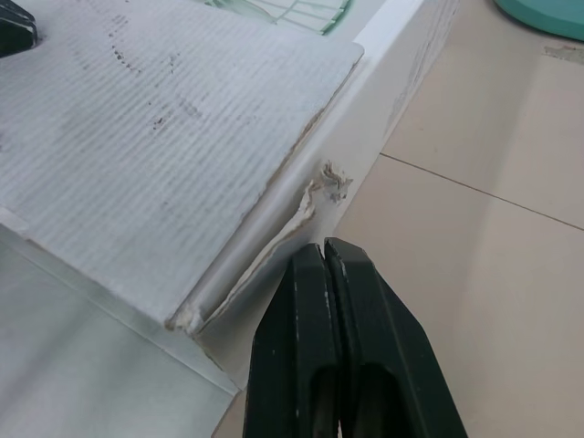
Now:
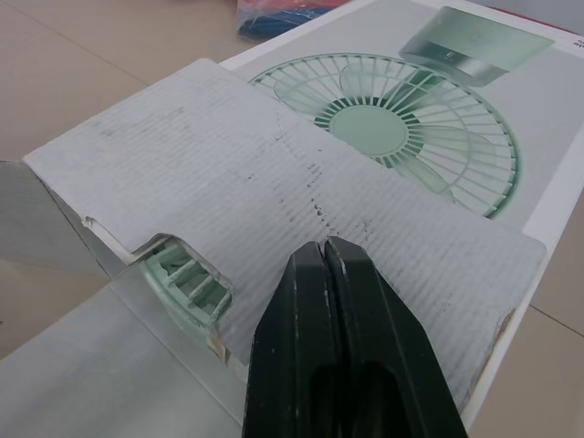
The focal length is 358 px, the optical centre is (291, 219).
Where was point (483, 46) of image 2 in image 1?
out of view
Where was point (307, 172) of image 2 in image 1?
[110, 21]
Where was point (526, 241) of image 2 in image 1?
[347, 47]
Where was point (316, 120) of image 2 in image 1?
out of view
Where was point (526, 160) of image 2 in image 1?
out of view
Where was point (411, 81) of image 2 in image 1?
out of view
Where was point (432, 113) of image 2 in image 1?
out of view
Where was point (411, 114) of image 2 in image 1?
out of view
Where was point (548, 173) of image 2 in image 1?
out of view
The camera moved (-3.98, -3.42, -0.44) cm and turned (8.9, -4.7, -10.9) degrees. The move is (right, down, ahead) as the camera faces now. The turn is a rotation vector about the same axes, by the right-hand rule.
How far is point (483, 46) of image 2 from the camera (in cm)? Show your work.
Same point in image 1: out of view, so can't triangulate
Estimated depth ≈ 18.3 cm
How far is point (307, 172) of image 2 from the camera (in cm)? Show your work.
Same point in image 1: (110, 21)
Lens distortion: small
With the camera's turn undone = (110, 21) rotated by (-8.9, 4.7, 10.9) degrees = (188, 69)
Disparity in x = 188 - 307 = -119 px
Pixels from centre = 188 - 291 = -103 px
Depth = (focal length * move right - pixels from centre * move ahead) / disparity = (358 * (-3.98) - (-103) * (-0.44)) / (-119) = (-1424.84 - 45.32) / (-119) = -1470.16 / (-119) = 12.4 cm
